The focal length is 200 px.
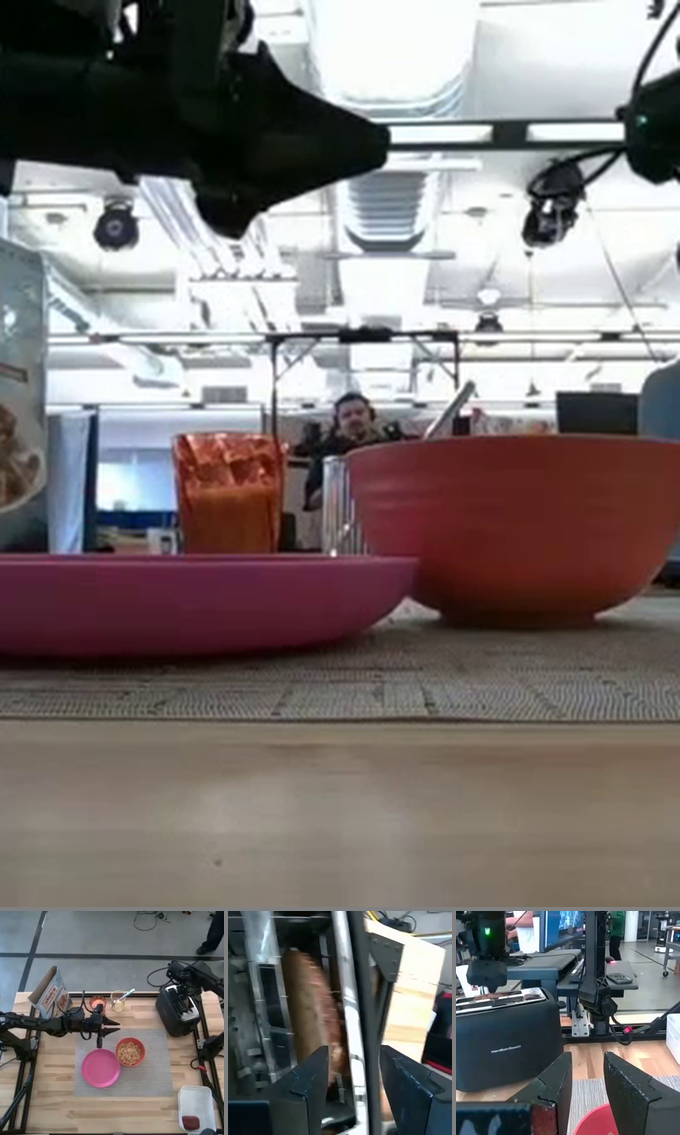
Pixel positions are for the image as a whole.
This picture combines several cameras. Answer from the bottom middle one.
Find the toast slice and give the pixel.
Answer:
(309, 1010)

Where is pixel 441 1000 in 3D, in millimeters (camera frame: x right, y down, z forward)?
(801, -174, 1589)

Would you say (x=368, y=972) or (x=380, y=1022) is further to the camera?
(x=380, y=1022)

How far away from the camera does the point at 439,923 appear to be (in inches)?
59.64

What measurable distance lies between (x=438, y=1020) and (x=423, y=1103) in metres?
1.687

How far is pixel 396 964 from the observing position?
1.062ft

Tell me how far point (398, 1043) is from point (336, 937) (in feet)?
0.978

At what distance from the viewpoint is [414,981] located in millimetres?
368

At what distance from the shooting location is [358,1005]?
13.1 centimetres

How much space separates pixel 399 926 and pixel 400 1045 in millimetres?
1199

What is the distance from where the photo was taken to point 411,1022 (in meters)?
0.388

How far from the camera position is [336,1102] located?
146 mm

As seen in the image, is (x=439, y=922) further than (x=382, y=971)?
Yes

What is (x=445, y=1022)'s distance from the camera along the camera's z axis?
1.515m

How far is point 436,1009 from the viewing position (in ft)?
5.297

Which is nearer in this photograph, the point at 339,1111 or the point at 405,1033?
the point at 339,1111

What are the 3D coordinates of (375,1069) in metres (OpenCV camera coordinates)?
(0.024, 0.032, 0.140)

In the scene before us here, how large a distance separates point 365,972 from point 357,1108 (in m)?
0.091
